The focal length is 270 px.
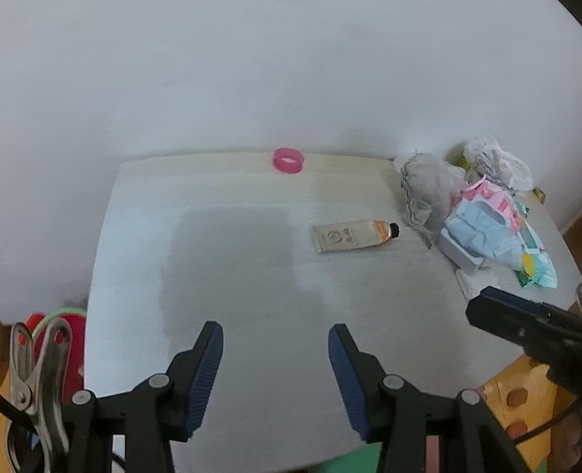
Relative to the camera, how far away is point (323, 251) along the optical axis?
29.9 cm

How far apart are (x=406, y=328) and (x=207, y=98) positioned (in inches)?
14.14

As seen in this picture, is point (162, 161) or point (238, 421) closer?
point (238, 421)

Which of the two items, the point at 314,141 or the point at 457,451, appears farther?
the point at 314,141

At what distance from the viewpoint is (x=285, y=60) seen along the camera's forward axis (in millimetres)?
294

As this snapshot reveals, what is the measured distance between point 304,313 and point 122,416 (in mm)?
204

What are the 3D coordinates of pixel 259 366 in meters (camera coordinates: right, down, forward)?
(-0.025, 0.108, 0.208)

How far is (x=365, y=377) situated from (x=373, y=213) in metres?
0.308

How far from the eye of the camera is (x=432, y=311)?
0.920 ft

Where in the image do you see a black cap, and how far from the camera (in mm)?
[394, 230], 316 mm

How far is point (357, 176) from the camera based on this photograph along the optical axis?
15.86 inches

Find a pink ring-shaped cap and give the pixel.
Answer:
(288, 161)

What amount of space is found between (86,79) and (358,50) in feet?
1.159

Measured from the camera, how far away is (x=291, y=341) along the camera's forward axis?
0.228 meters

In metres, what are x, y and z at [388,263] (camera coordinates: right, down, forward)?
(0.117, 0.031, 0.310)

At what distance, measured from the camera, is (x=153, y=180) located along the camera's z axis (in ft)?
1.032

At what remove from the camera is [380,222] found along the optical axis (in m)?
0.321

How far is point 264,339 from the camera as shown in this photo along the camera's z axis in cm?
22.5

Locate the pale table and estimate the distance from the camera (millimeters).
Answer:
[241, 312], 236 millimeters

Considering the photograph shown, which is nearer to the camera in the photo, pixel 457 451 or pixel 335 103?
pixel 457 451
